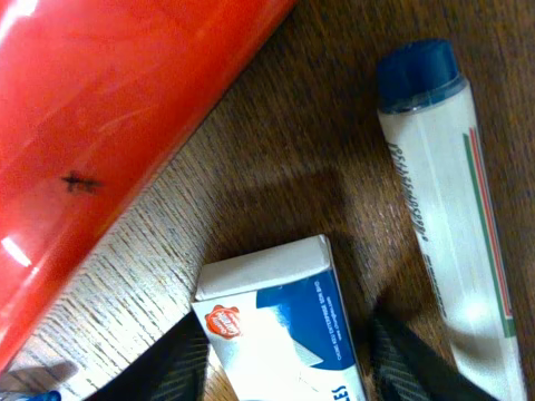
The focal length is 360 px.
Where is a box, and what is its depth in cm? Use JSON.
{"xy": [266, 305], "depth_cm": 7.5}
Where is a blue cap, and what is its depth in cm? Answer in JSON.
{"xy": [418, 68], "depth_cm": 5.9}
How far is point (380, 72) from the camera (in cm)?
6.4
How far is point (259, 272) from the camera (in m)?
0.08
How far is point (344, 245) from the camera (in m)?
0.09
